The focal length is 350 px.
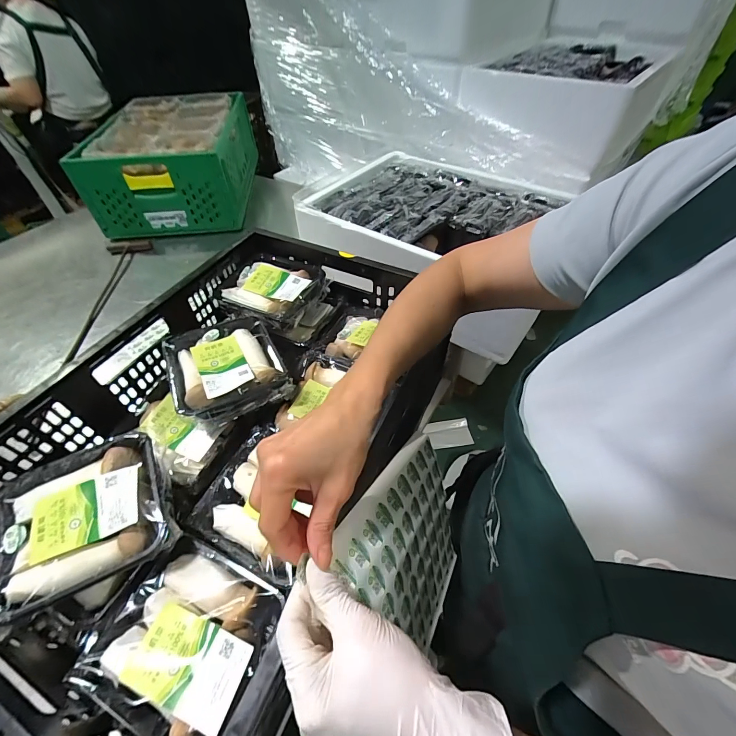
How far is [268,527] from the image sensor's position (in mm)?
226

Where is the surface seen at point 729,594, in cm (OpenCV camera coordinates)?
(15.5, 9.7, 15.0)

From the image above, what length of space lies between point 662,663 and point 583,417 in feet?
0.409

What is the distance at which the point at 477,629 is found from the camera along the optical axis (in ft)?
1.298

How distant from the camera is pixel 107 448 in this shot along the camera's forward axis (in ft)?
1.250

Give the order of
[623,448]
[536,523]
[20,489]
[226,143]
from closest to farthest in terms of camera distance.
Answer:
1. [623,448]
2. [536,523]
3. [20,489]
4. [226,143]

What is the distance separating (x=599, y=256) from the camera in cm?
26.0

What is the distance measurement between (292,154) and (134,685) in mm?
1479

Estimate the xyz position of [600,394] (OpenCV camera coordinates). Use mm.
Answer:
(149, 17, 223)

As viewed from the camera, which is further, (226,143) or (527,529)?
(226,143)

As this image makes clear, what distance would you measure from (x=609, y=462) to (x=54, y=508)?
18.88 inches

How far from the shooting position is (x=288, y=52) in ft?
3.545

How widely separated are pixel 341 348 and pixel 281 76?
1.116 m

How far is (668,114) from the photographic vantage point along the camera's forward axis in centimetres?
116.7

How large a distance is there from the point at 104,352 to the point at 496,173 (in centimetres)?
94.0

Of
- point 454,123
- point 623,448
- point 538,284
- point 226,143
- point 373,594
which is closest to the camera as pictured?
point 623,448

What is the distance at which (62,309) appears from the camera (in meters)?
0.825

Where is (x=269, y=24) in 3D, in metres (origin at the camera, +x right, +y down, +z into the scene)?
(-0.300, -1.051, 1.067)

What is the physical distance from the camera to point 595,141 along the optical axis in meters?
0.805

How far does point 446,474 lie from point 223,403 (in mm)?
1037

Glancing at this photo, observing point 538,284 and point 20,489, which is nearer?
point 538,284

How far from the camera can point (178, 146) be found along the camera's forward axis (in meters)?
0.875
